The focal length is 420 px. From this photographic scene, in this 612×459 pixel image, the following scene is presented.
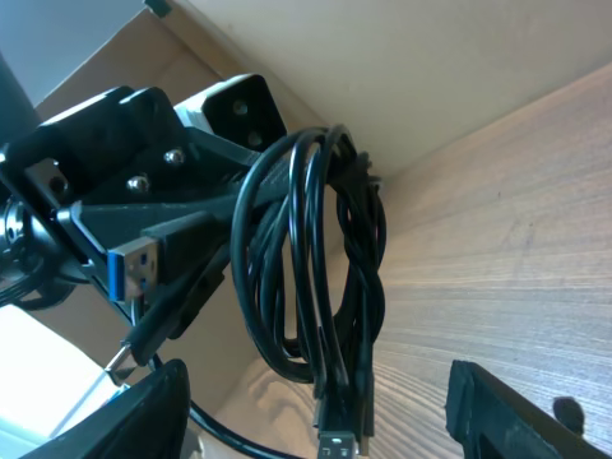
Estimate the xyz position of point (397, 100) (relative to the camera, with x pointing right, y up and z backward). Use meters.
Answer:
(0.197, 0.278, -0.879)

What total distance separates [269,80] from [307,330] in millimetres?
1080

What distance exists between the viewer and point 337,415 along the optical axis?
0.138m

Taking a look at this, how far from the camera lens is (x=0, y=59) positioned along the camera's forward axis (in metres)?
0.210

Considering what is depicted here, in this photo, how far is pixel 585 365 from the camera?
0.283 m

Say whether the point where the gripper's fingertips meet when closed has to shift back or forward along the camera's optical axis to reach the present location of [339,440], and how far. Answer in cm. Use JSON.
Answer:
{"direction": "forward", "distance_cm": 3.8}

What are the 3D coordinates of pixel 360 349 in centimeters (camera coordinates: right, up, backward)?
(2.1, -4.6, -15.7)

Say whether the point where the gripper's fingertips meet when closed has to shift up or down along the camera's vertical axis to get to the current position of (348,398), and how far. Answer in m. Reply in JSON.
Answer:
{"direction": "down", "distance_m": 0.023}

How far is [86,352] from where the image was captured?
882 mm

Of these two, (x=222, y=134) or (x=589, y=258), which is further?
(x=589, y=258)

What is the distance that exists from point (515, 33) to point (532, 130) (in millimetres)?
152

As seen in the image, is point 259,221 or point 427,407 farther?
point 427,407

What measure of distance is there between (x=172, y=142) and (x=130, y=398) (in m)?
0.126

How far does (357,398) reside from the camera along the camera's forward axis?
0.143 m

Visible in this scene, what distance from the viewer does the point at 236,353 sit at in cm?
96.5

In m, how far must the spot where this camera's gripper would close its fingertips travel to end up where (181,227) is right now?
0.073

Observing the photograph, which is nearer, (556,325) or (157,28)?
(556,325)

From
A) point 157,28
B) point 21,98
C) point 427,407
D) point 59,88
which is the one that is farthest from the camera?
point 157,28

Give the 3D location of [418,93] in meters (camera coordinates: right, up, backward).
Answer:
(0.229, 0.275, -0.824)

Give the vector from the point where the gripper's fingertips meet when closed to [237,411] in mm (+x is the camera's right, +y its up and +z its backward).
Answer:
(-138, -324, -726)

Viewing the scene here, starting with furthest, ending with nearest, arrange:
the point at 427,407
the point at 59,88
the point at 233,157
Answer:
1. the point at 59,88
2. the point at 427,407
3. the point at 233,157

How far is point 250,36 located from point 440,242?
0.720 metres

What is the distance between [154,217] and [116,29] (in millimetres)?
1099

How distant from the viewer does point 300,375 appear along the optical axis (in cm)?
13.7

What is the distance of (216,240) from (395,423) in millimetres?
348

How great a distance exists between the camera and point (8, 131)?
0.682 feet

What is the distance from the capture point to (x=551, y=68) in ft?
2.020
